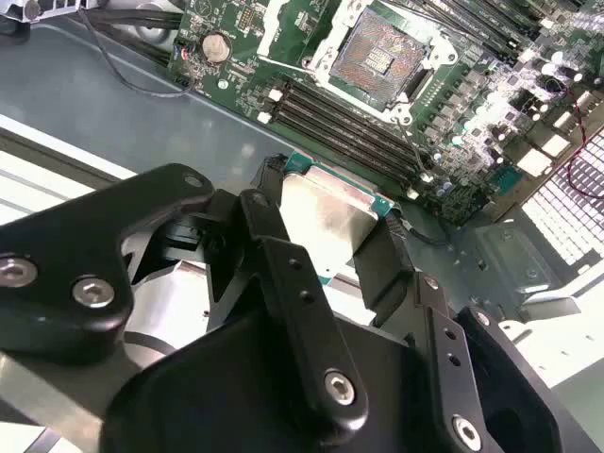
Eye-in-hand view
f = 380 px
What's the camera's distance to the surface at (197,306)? 17.0 inches.
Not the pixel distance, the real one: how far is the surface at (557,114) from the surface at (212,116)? 10.7 inches.
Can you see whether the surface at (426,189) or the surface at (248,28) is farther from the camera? The surface at (426,189).
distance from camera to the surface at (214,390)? 2.5 inches.
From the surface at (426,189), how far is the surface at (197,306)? 11.0 inches.
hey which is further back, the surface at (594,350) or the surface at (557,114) The surface at (594,350).
